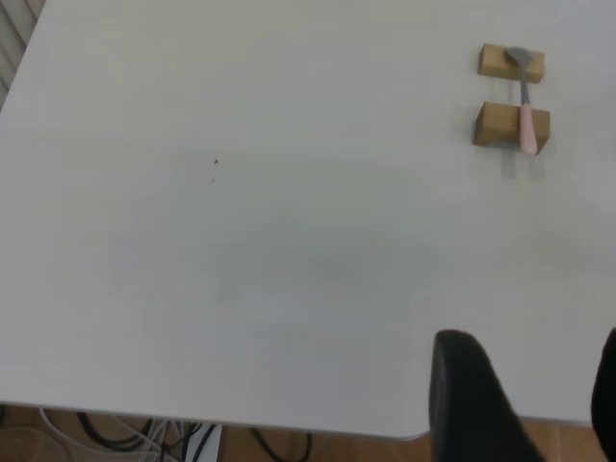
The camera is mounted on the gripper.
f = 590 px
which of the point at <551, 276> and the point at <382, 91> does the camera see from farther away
the point at <382, 91>
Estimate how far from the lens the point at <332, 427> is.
445 mm
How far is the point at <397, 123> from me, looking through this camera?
567 mm
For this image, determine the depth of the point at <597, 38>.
618 mm
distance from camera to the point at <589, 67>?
601 mm
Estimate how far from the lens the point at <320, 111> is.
571 mm
